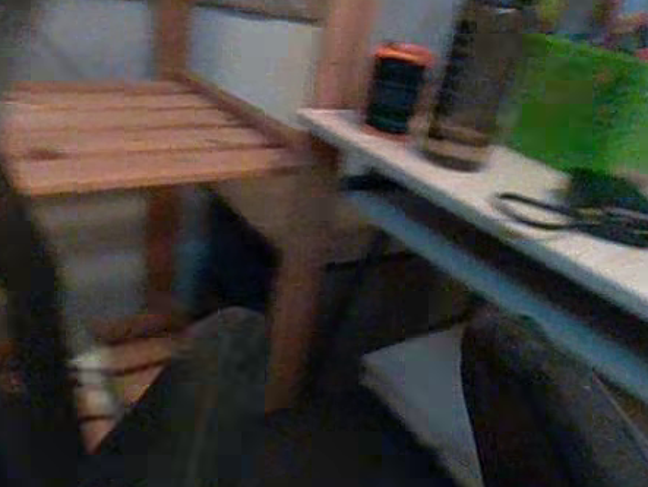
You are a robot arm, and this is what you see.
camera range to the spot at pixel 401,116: 59.3 centimetres
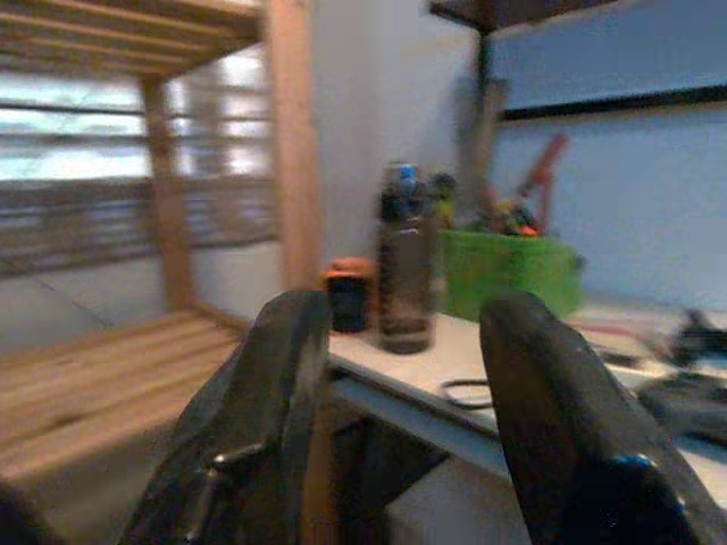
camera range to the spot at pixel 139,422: 52.9 centimetres
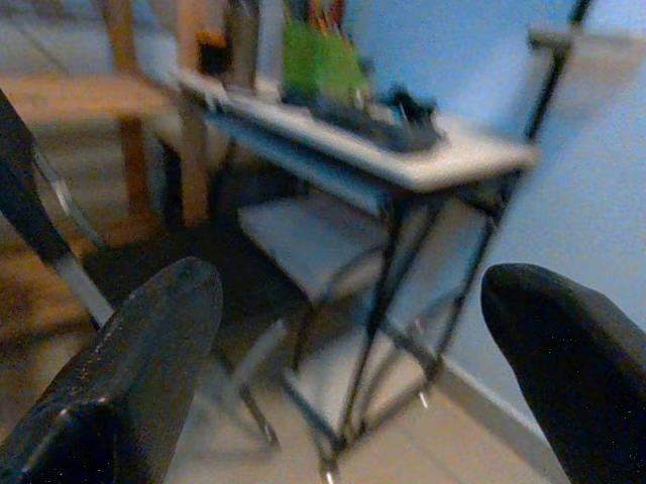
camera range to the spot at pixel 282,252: 92.1 centimetres
